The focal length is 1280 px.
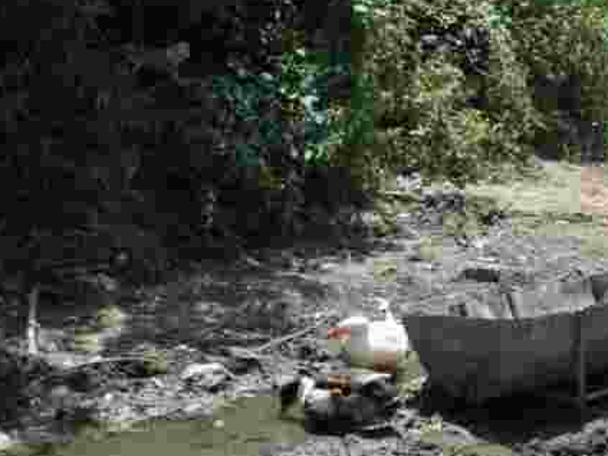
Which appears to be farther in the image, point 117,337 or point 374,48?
point 374,48

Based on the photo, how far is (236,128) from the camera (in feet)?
32.0

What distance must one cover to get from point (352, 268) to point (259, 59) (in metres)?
2.20

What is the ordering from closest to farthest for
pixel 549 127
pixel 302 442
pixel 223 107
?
pixel 302 442
pixel 223 107
pixel 549 127

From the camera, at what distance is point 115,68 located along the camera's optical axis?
9.29 meters

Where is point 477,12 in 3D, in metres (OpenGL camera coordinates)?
(1.77, 2.20, -13.03)

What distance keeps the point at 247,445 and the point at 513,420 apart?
4.40 feet

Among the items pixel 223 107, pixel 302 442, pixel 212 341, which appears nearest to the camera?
pixel 302 442

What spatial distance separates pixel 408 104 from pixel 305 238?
2443 millimetres

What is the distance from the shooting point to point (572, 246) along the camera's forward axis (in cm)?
970

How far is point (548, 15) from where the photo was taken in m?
13.7

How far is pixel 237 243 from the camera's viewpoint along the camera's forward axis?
9.38 m

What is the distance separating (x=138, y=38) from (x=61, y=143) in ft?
4.77

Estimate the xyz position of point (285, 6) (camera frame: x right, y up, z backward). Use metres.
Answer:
(-0.14, 1.78, -10.45)

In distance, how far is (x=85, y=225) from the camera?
28.6ft

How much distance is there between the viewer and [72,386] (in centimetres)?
684

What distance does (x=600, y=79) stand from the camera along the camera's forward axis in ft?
45.3

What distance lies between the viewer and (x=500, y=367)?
6.15 meters

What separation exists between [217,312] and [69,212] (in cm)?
136

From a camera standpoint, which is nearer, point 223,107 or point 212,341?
point 212,341

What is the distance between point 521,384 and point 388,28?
5715 millimetres

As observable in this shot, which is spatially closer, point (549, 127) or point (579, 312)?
point (579, 312)

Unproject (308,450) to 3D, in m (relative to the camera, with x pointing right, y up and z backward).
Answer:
(0.02, -1.04, -5.96)
